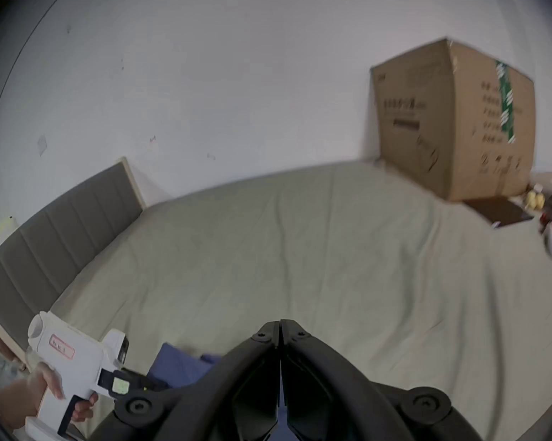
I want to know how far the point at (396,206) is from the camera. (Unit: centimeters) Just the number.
52.3
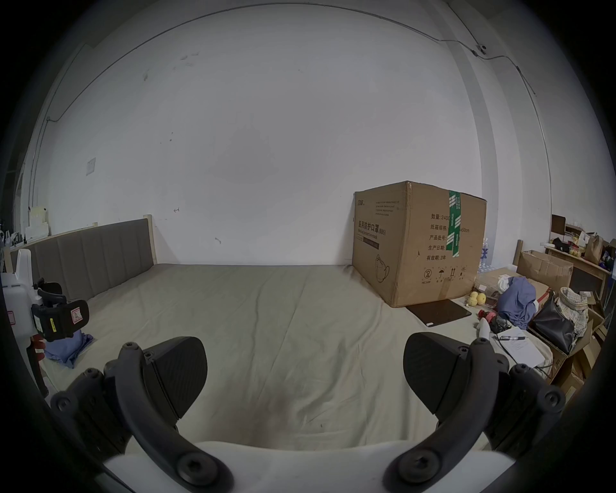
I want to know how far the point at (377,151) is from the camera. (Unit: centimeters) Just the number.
108.6
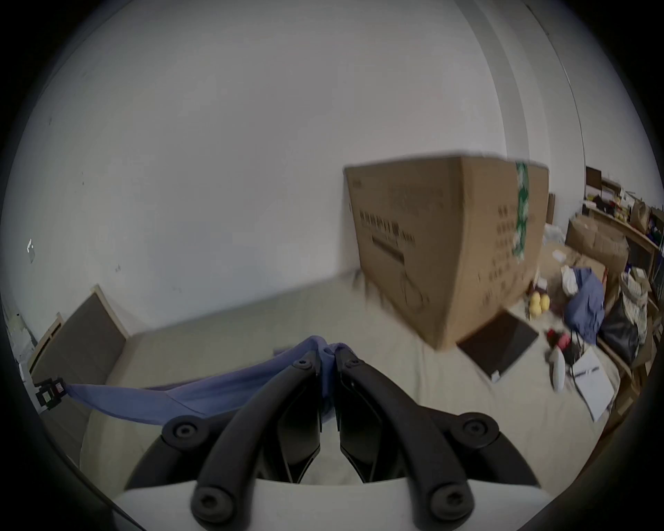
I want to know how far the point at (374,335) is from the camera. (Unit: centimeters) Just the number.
55.0
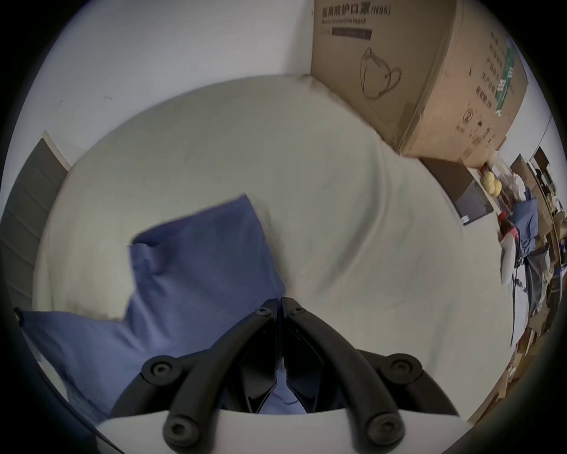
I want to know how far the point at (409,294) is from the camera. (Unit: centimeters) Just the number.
13.8
